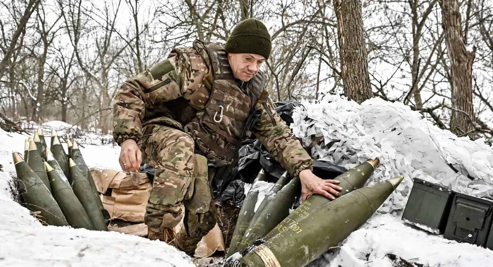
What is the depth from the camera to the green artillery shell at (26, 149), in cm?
282.7
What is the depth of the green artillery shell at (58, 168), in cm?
272.3
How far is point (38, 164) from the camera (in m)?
2.59
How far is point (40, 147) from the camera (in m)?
3.02
